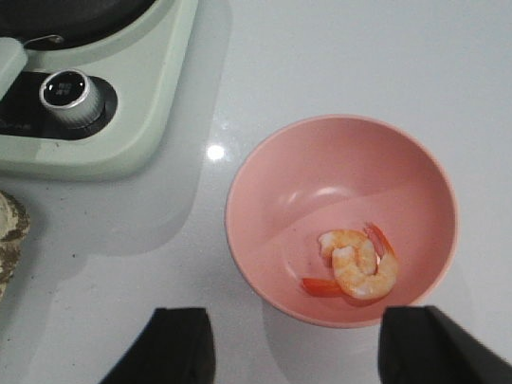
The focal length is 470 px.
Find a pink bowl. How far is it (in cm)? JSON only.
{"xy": [327, 173], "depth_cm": 32.1}
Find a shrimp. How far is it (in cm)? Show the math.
Pixel: (360, 284)
Edges: (335, 248), (372, 299)
Apparent size = √((372 − 335)² + (299 − 248)²) = 63 px
Real size ≈ 4.0 cm
Distance = focal length × real size / apparent size = 470 × 4.0 / 63 = 29.8 cm
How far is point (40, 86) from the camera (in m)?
0.32
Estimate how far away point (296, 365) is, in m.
0.30
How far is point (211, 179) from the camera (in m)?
0.35
